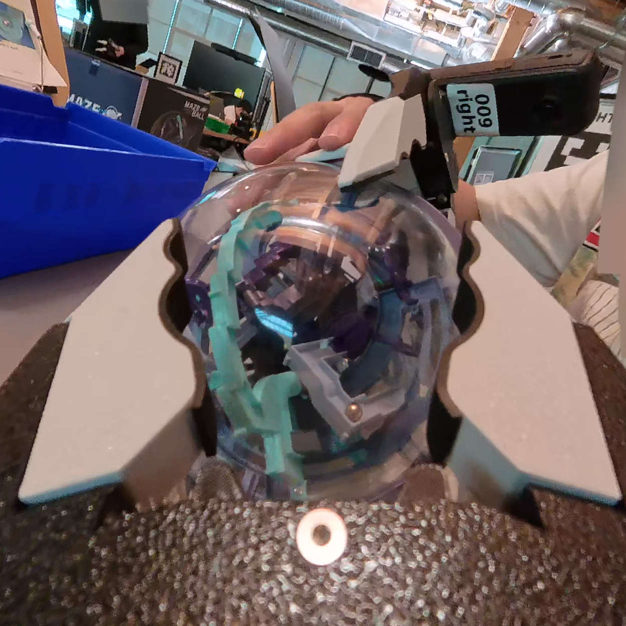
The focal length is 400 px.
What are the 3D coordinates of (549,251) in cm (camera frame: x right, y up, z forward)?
(23.5, 6.4, 38.7)

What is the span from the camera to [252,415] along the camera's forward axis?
0.435ft

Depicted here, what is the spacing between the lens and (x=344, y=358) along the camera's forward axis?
0.137m

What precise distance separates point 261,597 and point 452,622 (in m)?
0.021

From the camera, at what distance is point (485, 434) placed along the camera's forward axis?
68mm

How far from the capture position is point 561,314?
90 millimetres

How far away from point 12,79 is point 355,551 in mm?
576

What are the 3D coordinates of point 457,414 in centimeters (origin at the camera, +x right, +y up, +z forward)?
(2.5, -1.7, 7.2)

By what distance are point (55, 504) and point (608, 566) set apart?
74mm

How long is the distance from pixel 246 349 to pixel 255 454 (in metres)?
0.033

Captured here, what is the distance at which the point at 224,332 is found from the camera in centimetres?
13.2

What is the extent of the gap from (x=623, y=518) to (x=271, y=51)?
160.0cm

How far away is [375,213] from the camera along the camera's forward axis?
0.144 metres

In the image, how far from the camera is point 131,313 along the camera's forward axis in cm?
9.2

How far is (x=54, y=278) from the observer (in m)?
0.315

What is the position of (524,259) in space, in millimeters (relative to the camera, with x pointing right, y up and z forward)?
(218, 59, 402)

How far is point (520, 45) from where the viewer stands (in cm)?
353.1

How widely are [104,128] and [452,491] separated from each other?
22.21 inches
